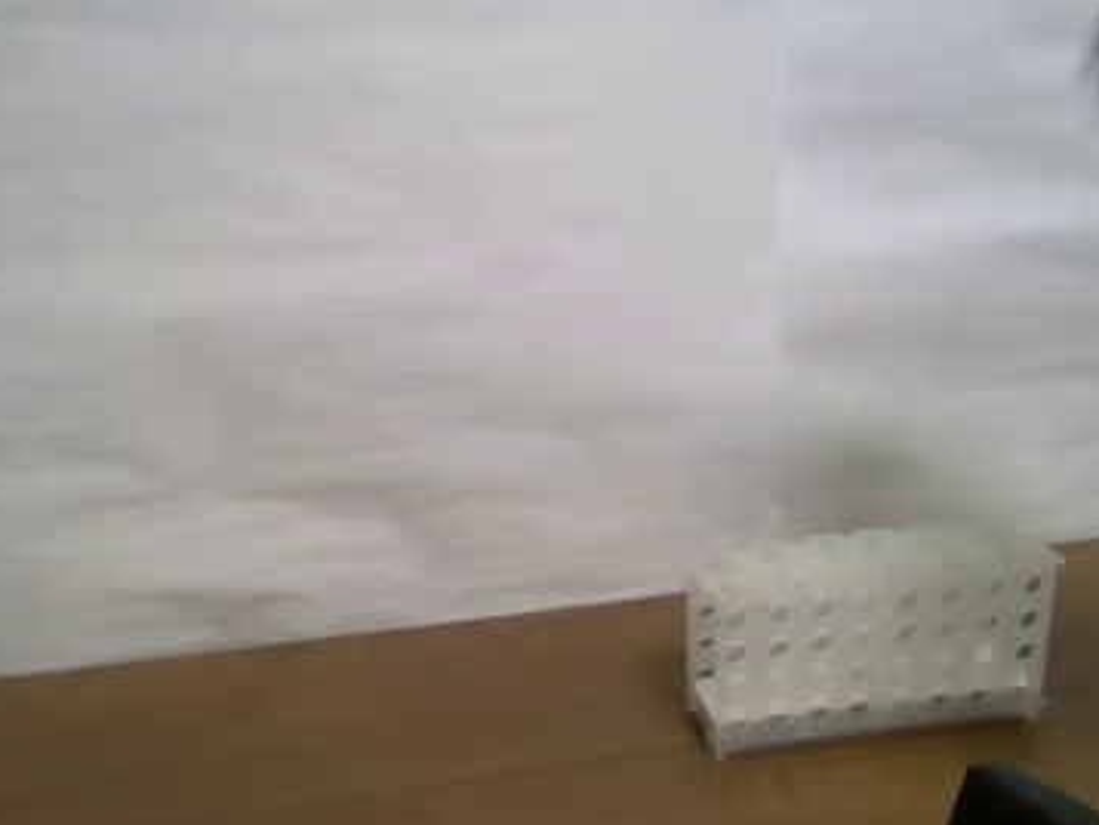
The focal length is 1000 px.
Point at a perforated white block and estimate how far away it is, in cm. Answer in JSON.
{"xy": [866, 632], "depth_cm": 50.9}
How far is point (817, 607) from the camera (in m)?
0.502
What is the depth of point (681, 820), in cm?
47.5
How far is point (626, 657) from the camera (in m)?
0.624
